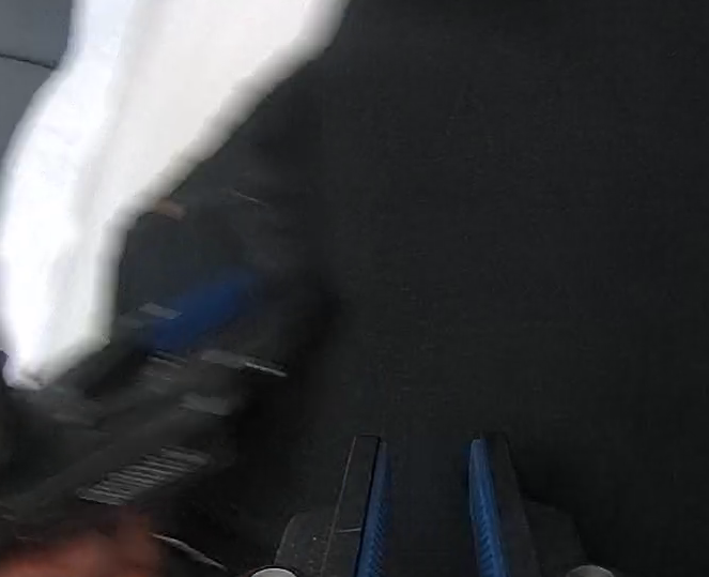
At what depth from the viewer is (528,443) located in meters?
0.142

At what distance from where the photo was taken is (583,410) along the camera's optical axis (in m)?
0.133

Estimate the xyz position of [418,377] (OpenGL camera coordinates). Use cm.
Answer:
(1.7, -2.4, -17.6)

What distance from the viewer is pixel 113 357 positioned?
26.6cm

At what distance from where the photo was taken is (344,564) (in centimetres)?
8.9

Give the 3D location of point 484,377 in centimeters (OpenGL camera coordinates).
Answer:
(3.2, -2.2, -15.8)

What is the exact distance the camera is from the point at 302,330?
221 mm

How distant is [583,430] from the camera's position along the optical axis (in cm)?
13.2

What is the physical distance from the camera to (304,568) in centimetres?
8.9

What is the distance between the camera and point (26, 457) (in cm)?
18.8

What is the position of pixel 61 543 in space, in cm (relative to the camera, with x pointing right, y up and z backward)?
(-9.6, -8.0, -18.5)

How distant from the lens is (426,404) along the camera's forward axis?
0.172 m

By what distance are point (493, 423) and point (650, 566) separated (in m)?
0.053
